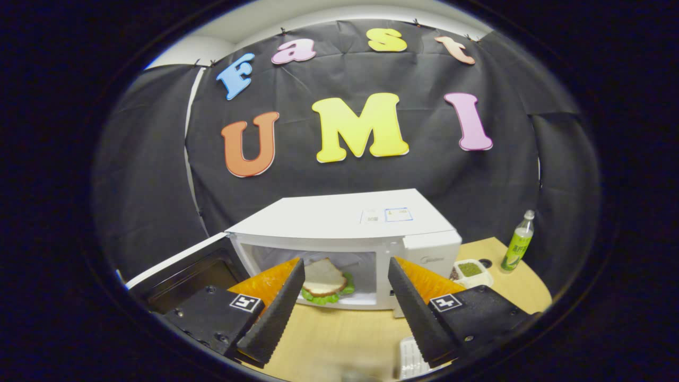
From where the picture was taken, the point at (431, 301) is about 0.066 meters away.
From where the picture was taken, the point at (243, 206) is about 0.744 meters away.
From where the picture was taken, the point at (332, 232) is about 0.268 meters away.
From where the picture was taken, the point at (432, 123) is about 0.559 meters away.
From where the picture was taken, the point at (263, 224) is about 0.320 meters away.
From where the picture was taken, the point at (391, 183) is about 0.644 meters away.
The point at (332, 232) and the point at (391, 183) are 0.446 meters apart.
